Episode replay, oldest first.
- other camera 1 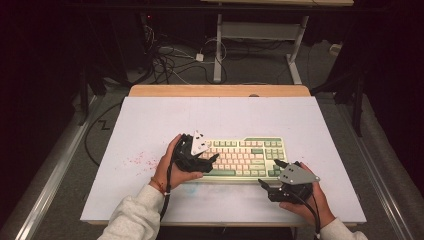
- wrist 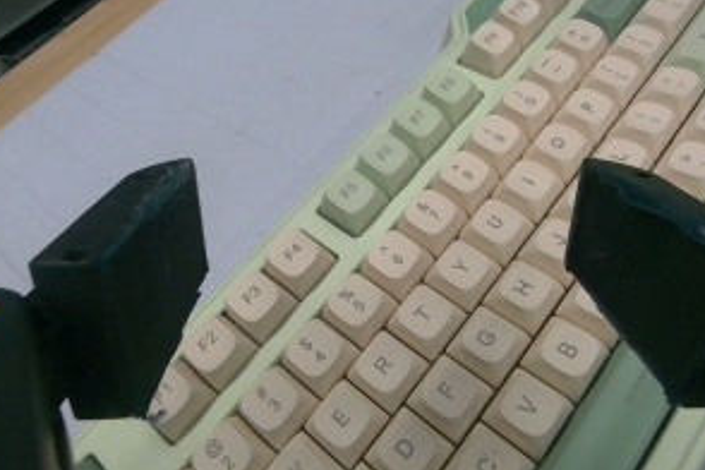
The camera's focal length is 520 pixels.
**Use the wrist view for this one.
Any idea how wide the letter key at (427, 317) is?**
0.017 m

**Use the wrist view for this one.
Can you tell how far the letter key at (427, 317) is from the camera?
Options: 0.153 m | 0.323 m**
0.153 m

